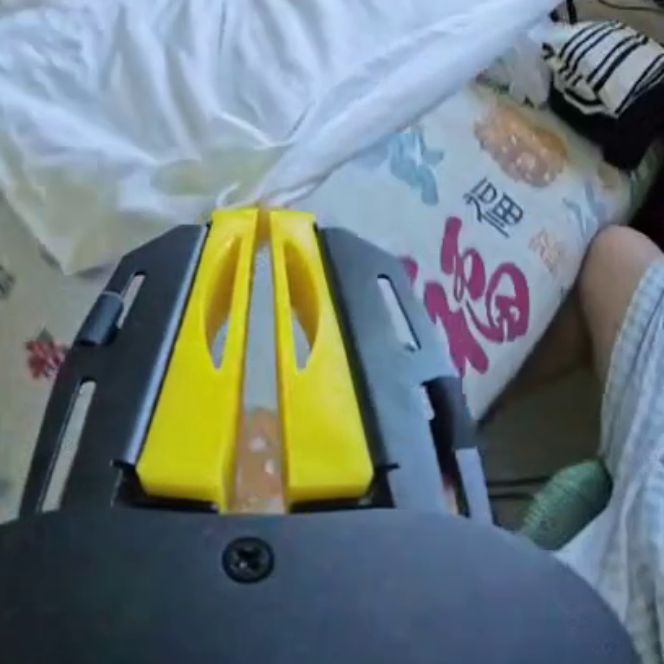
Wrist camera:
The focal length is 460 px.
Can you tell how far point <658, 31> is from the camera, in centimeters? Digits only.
103.8

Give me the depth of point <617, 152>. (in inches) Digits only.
40.0

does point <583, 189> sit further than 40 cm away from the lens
yes

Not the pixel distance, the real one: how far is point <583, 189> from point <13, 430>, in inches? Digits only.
45.8

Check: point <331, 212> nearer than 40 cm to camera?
no

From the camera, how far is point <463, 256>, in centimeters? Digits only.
77.5

